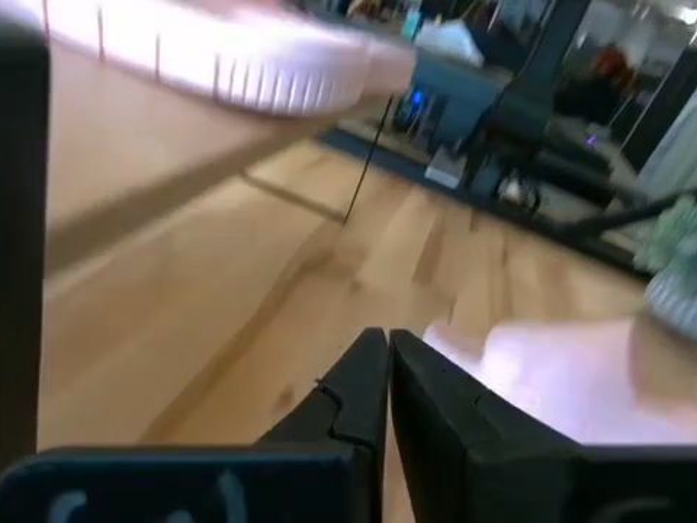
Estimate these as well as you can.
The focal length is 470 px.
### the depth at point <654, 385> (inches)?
16

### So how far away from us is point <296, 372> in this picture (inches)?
11

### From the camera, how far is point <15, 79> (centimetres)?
6

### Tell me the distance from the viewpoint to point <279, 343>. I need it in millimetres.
285

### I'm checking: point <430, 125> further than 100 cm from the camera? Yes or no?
No

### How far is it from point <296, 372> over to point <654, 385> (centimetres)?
33

